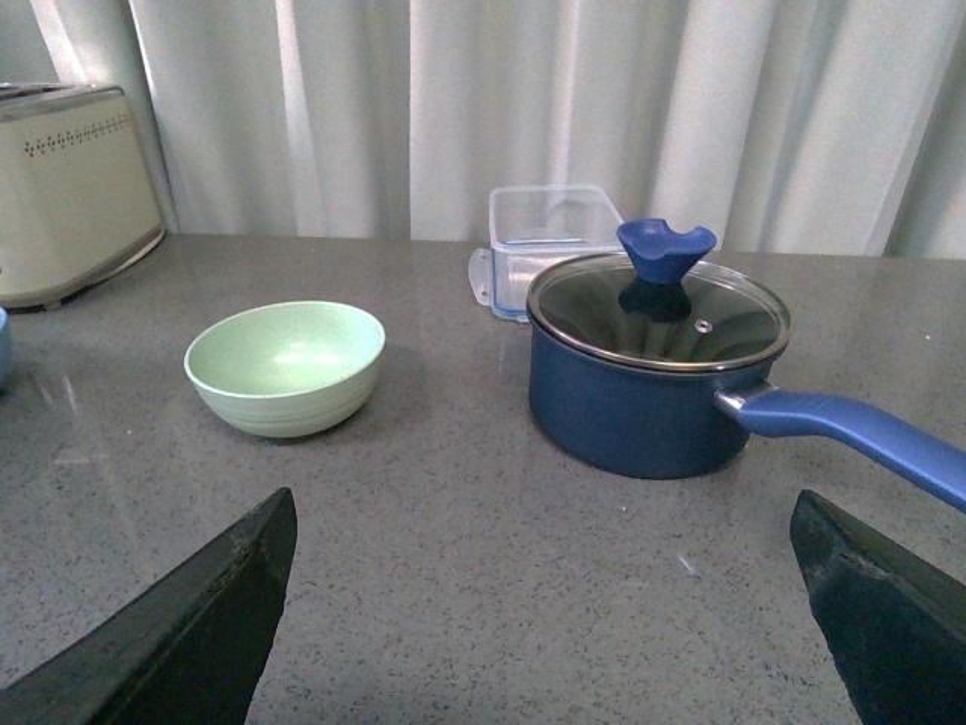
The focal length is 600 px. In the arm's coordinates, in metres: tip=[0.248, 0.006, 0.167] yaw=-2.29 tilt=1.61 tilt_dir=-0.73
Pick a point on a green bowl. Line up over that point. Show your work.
Green bowl: at (283, 370)
Spot straight below the gripper: below the picture
Gap right in the picture ≈ -0.168 m
Gap up in the picture ≈ 0.339 m
Picture right, in the arm's axes = (cos(yaw), sin(yaw)) = (cos(-2.29), sin(-2.29)) = (-0.659, -0.752)
Picture up, in the arm's axes = (-sin(yaw), cos(yaw)) = (0.752, -0.659)
Move = gap right × picture right + gap up × picture up = -0.168 × (-0.659, -0.752) + 0.339 × (0.752, -0.659) = (0.366, -0.097) m
Goal = tip + move = (0.248, 0.006) + (0.366, -0.097) = (0.614, -0.091) m
Distance to move = √(0.366² + (-0.097)²) = 0.379 m
Already lined up (within 0.02 m)? 0.379 ≥ 0.02, so no
